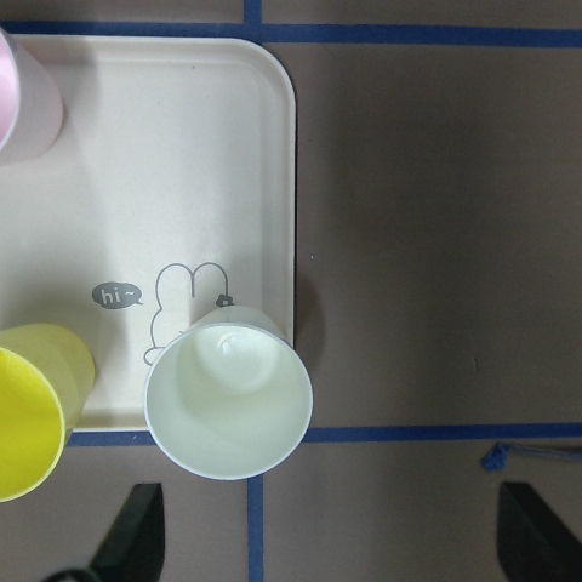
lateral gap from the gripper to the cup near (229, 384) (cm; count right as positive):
-4.7
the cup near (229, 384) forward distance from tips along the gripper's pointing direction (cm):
14.5
